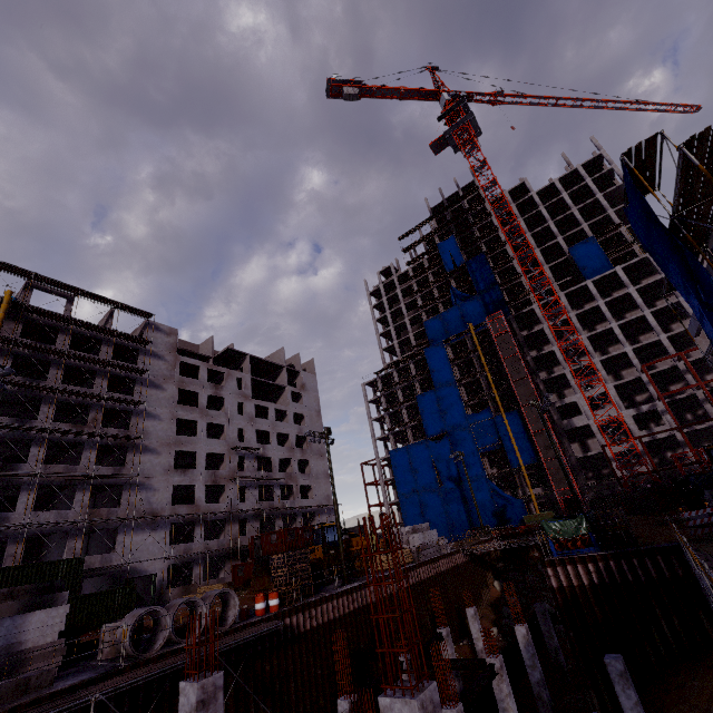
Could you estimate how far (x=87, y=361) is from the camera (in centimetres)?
3819

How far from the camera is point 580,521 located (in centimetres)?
1966

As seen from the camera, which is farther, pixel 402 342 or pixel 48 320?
pixel 402 342

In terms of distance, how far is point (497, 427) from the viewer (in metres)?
55.5

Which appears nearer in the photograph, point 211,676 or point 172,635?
point 211,676

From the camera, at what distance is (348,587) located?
78.5ft

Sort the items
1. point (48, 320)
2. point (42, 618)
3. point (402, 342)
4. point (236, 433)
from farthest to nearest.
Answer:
1. point (402, 342)
2. point (236, 433)
3. point (48, 320)
4. point (42, 618)

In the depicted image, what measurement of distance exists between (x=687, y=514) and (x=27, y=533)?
4553 cm

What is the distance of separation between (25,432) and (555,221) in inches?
3163

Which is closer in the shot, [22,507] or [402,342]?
[22,507]

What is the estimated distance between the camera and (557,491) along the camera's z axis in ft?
164

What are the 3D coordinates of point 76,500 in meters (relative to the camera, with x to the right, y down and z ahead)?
(-26.08, 13.43, 33.19)

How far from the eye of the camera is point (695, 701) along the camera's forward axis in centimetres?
1410

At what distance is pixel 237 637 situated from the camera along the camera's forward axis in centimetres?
1561

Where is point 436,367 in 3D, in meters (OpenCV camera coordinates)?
(14.44, 1.92, 64.62)

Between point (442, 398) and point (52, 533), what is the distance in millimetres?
53221

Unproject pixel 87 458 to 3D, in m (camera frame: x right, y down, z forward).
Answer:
(-26.56, 10.06, 35.19)

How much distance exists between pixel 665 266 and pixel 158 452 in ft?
153

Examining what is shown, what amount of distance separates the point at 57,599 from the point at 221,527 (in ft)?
103

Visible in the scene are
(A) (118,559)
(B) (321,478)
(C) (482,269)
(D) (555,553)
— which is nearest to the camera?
(D) (555,553)

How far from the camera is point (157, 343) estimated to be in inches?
1817

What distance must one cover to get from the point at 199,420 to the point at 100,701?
36012 millimetres

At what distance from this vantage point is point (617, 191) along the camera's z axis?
61.2 metres
